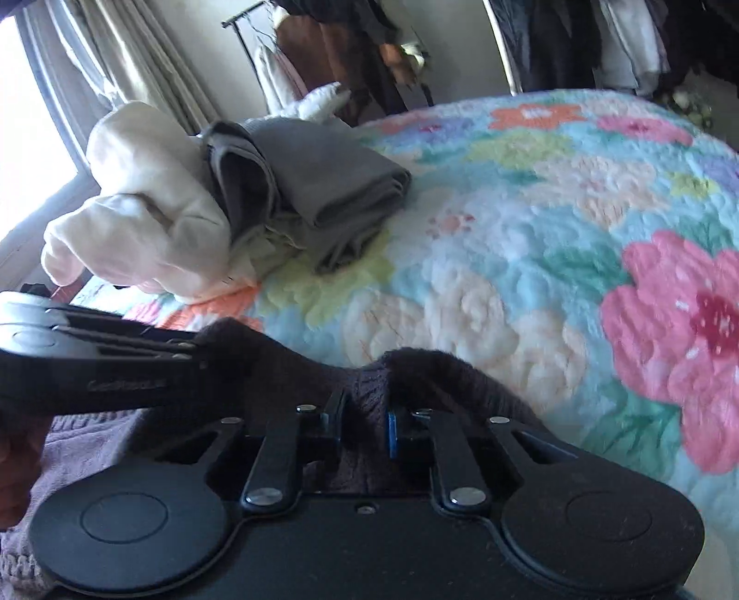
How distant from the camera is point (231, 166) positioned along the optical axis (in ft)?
0.834

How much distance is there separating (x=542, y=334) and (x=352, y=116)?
38.99 inches

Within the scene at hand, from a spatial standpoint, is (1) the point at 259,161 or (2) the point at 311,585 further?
(1) the point at 259,161

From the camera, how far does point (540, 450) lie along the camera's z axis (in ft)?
0.244

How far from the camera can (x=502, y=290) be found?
20.6 cm

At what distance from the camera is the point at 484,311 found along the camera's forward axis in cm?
19.9

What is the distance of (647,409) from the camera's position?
120mm

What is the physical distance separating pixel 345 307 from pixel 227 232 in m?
0.117

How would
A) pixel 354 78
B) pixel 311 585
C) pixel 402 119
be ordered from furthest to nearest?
pixel 354 78, pixel 402 119, pixel 311 585

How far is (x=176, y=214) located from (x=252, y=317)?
0.112m

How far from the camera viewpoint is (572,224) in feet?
0.733

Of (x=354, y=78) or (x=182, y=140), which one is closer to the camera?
(x=182, y=140)

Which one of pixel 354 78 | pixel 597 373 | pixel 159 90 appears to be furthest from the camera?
pixel 159 90

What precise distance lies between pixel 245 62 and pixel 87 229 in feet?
4.367

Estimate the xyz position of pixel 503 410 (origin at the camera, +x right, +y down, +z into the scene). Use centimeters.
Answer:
(5.5, 3.5, 12.5)

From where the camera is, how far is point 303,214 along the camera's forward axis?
0.301 meters

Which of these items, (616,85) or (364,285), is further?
(616,85)

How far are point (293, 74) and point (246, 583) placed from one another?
1.159m

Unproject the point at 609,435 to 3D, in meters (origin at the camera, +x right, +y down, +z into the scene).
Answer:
(0.112, 0.053, 0.122)

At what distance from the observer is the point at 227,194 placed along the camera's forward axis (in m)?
0.268

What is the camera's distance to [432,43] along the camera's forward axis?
898 millimetres

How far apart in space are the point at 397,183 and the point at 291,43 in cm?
90.7

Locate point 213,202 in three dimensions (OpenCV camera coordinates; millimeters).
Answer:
(-127, -99, 258)
